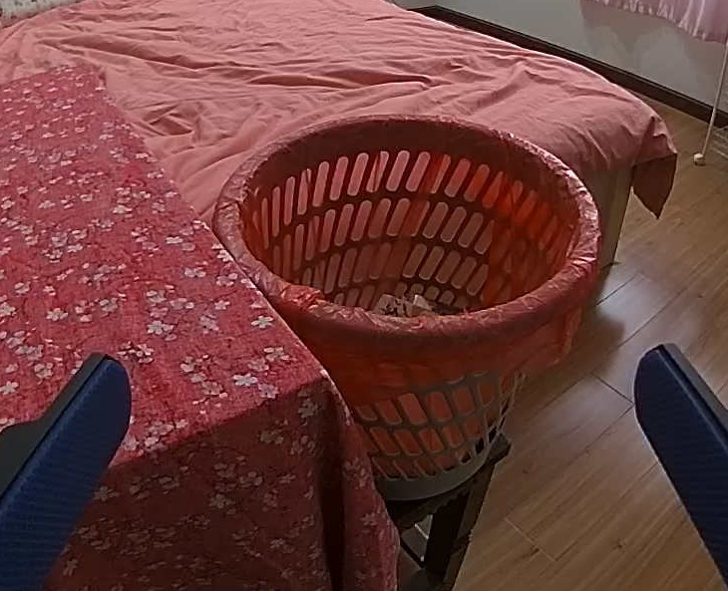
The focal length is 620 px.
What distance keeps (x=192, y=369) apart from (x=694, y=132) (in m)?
2.33

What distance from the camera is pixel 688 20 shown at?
6.302 feet

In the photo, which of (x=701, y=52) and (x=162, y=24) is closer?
(x=162, y=24)

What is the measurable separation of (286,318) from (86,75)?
444 mm

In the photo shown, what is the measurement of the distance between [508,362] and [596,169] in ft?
2.88

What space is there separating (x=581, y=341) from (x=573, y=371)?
0.300ft

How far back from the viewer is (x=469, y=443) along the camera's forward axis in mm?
453

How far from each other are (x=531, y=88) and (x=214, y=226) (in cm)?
96.6

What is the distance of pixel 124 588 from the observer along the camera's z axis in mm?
281

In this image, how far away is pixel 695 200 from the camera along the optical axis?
66.43 inches

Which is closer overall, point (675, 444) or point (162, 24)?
point (675, 444)

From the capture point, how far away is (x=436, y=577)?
30.53 inches

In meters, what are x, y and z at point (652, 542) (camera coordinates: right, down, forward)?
(0.458, 0.426, 0.875)

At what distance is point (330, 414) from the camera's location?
29.4 centimetres

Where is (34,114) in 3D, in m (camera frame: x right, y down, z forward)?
(-0.319, -0.160, 0.511)

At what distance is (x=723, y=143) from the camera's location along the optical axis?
6.343ft

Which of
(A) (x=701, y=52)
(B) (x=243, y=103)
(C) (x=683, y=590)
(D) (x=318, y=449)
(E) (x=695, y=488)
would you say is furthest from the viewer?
(A) (x=701, y=52)

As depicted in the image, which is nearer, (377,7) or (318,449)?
(318,449)

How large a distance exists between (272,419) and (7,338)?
0.495 feet

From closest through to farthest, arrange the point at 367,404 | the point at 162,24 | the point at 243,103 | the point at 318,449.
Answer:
the point at 318,449, the point at 367,404, the point at 243,103, the point at 162,24

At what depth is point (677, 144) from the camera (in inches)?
78.55

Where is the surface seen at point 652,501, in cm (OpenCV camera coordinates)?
(48.4, 37.5, 93.8)

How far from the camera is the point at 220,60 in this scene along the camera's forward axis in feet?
4.38
